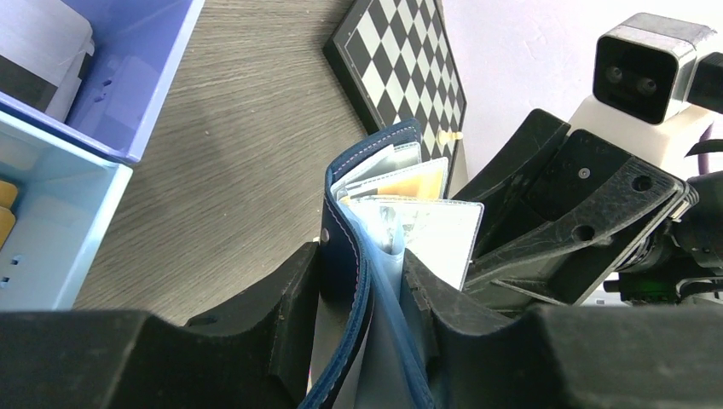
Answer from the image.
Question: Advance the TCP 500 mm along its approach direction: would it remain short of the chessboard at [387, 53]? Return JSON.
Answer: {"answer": false}

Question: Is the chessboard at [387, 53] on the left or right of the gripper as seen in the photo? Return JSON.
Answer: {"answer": "right"}

